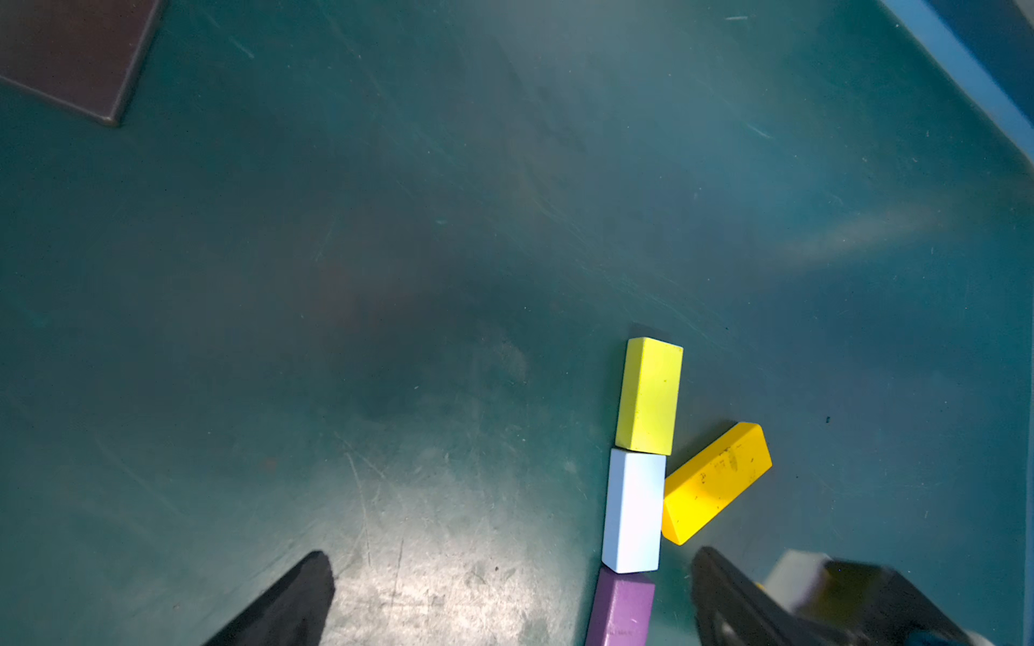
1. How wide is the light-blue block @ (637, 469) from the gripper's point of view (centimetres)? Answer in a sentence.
For the light-blue block @ (637, 469), the width is 3.1 centimetres.
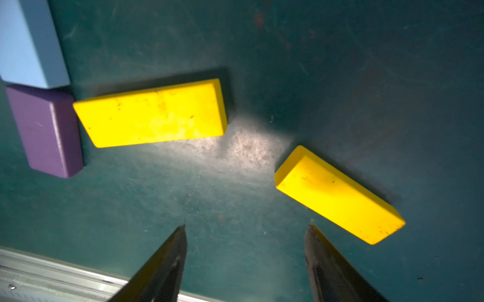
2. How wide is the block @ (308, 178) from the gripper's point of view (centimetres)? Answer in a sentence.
For the block @ (308, 178), the width is 3.1 centimetres.
